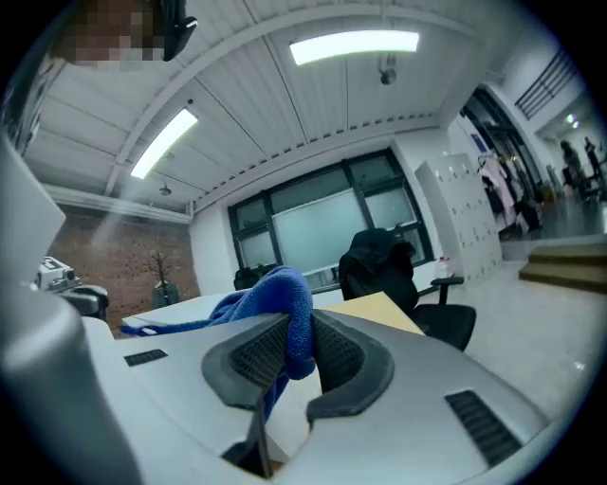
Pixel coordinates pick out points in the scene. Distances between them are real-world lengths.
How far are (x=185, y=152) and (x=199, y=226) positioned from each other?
1.801 metres

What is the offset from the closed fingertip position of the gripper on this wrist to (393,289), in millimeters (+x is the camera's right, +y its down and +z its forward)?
(617, 277, 723)

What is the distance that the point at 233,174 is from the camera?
98.71 inches

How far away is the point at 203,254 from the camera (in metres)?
2.843

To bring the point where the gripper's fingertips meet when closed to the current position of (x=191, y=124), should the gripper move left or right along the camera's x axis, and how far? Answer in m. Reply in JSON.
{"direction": "left", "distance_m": 1.062}

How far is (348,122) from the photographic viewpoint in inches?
74.35

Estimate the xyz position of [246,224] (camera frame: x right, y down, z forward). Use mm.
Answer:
(-1218, -348, 3076)

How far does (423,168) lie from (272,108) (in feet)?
7.269

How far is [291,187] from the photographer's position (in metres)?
2.848

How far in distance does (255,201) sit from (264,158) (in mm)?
981

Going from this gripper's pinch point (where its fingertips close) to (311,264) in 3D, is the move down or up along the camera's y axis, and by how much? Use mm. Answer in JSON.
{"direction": "down", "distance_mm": 407}

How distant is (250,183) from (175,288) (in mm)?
2483

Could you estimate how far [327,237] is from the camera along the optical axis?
100.25 inches

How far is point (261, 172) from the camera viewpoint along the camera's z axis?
2.467m

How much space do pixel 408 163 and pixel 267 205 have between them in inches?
105.69

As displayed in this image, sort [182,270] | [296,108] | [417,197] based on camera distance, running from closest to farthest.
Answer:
[296,108]
[417,197]
[182,270]

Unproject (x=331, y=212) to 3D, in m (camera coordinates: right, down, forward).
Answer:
(0.554, -0.491, 2.551)

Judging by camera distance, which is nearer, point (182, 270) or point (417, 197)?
point (417, 197)

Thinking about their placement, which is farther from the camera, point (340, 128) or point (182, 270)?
point (182, 270)

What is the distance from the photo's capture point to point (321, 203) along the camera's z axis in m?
2.615

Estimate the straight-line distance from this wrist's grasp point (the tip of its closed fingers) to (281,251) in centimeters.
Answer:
267.4

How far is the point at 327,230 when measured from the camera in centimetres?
255.3

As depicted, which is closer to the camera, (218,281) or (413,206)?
(413,206)

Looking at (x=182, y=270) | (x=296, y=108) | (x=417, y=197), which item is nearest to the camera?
(x=296, y=108)

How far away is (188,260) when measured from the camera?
2779mm

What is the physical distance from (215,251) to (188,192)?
1.383 m

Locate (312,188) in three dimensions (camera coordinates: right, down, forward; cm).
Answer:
(22.9, -100.1, 273.9)
